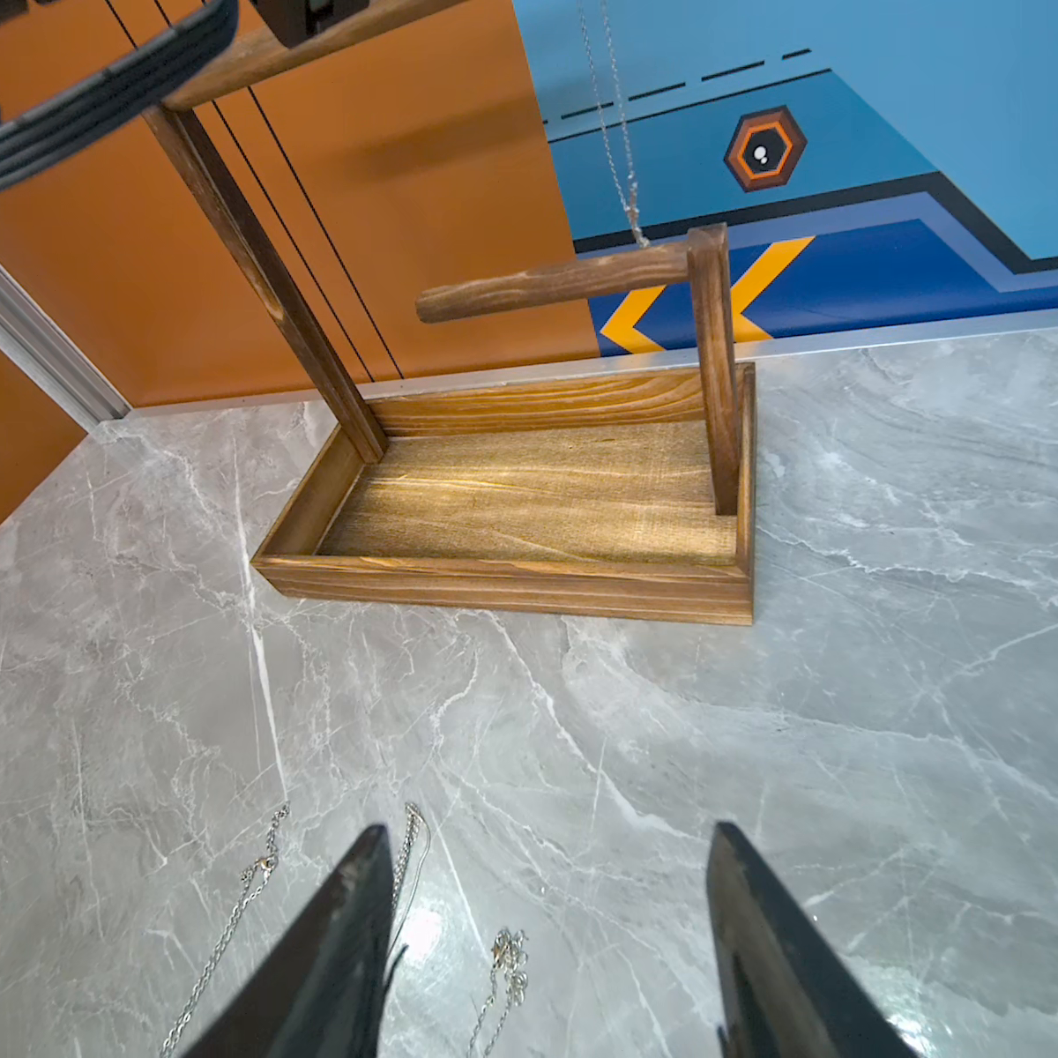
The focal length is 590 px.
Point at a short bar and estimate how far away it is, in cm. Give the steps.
Position in the image: (548, 279)
Edge pixels: (416, 311), (686, 260)
Apparent size = √((686 - 416)² + (311 - 260)²) = 275 px
Physical size ≈ 12.9 cm
Depth = focal length · physical size / apparent size = 590 · 12.9 / 275 = 27.7 cm
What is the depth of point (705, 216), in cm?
40.9
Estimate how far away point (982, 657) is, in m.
0.253
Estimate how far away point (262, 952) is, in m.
0.263
